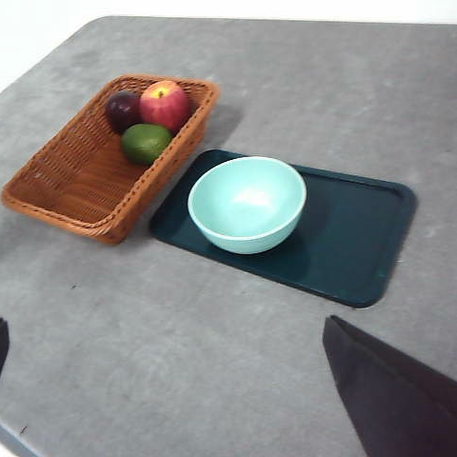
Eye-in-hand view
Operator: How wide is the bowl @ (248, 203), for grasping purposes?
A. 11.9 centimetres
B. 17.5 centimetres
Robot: A
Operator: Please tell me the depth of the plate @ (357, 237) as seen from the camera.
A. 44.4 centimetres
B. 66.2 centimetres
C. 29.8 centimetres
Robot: A
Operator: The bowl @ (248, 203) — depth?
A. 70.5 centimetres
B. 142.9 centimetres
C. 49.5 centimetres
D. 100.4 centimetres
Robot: C
